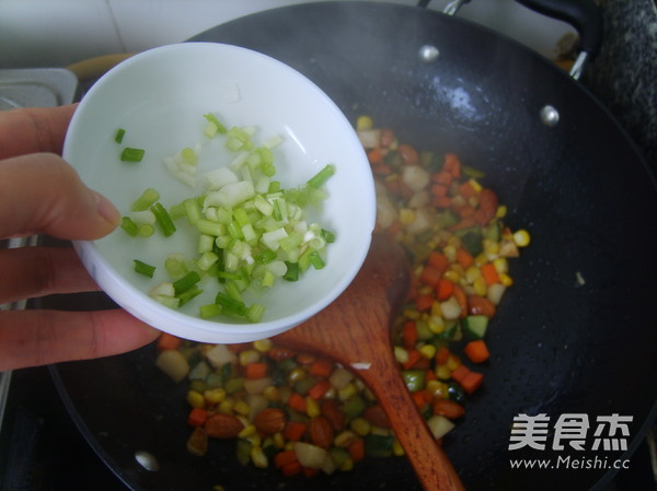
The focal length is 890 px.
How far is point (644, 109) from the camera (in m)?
0.40
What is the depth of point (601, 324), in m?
0.39
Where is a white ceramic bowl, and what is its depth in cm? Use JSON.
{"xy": [180, 124], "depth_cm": 31.9}
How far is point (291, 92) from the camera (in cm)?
32.0
